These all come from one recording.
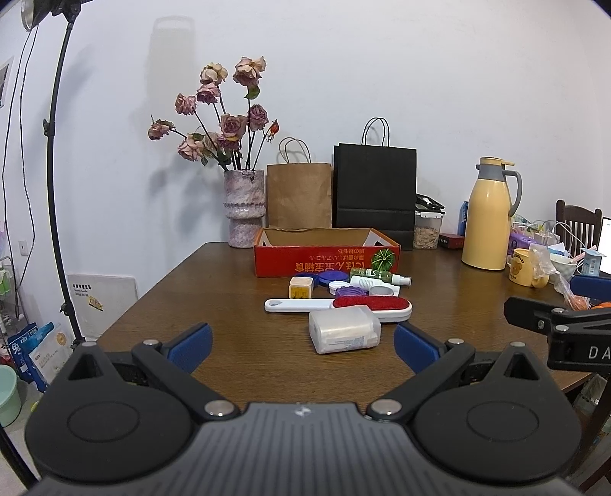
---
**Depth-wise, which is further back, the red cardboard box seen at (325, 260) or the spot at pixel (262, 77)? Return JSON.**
{"estimate": "spot at pixel (262, 77)"}

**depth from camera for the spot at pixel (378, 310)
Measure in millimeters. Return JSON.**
{"estimate_mm": 421}

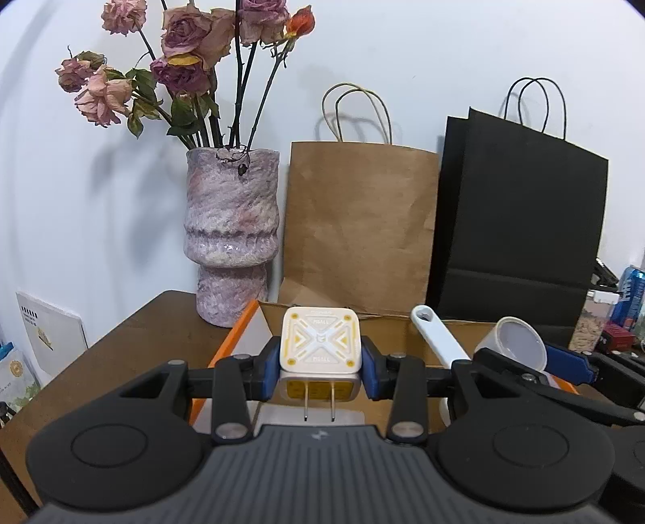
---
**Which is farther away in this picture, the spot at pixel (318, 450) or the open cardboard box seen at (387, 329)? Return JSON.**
{"estimate": "open cardboard box seen at (387, 329)"}

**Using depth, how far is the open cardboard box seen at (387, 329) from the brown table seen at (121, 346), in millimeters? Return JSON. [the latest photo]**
{"estimate_mm": 340}

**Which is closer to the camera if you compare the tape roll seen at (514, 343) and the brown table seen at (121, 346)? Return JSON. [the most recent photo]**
{"estimate": "tape roll"}

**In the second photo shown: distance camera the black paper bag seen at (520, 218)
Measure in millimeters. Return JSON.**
{"estimate_mm": 317}

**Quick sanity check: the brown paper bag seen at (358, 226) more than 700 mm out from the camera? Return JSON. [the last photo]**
{"estimate": false}

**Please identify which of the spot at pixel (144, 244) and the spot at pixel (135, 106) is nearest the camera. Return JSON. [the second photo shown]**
{"estimate": "spot at pixel (135, 106)"}

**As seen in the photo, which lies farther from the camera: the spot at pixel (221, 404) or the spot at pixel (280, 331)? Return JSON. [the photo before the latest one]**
{"estimate": "spot at pixel (280, 331)"}

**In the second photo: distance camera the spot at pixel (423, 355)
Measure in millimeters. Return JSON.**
{"estimate_mm": 352}

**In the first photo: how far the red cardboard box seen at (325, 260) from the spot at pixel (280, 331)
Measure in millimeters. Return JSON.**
{"estimate_mm": 251}

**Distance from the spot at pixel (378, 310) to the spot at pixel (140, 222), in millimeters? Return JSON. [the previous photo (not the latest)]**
{"estimate_mm": 947}

